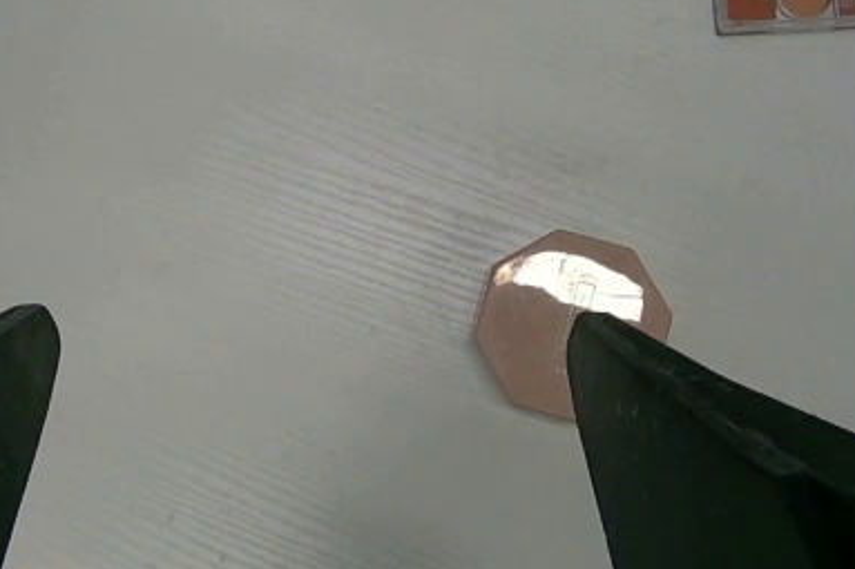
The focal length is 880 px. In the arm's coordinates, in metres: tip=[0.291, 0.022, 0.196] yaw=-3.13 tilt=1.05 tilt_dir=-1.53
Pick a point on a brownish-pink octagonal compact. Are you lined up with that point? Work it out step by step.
Brownish-pink octagonal compact: at (563, 275)
Spot straight below the gripper: (363, 353)
Error right in the picture ≈ 0.070 m
Error up in the picture ≈ 0.025 m
Picture right, in the arm's axes = (cos(yaw), sin(yaw)) = (cos(-3.13), sin(-3.13)) = (-1.000, -0.012)
Picture up, in the arm's axes = (-sin(yaw), cos(yaw)) = (0.012, -1.000)
Move = error right × picture right + error up × picture up = 0.070 × (-1.000, -0.012) + 0.025 × (0.012, -1.000) = (-0.070, -0.026) m
Target = tip + move = (0.291, 0.022) + (-0.070, -0.026) = (0.221, -0.004) m
Distance to move = √((-0.070)² + (-0.026)²) = 0.075 m
Lined up (within 0.02 m)? 0.075 ≥ 0.02, so no
